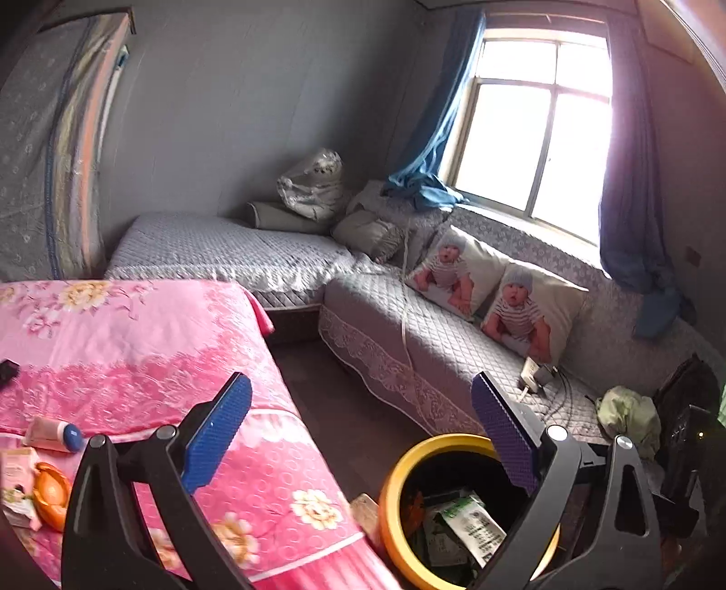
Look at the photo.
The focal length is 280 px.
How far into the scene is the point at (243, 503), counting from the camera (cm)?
18.2cm
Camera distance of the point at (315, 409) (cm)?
103.3cm
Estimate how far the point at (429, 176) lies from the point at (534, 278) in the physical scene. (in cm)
100.6cm
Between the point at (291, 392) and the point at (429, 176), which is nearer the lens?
the point at (291, 392)
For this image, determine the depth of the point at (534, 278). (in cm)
100.8cm
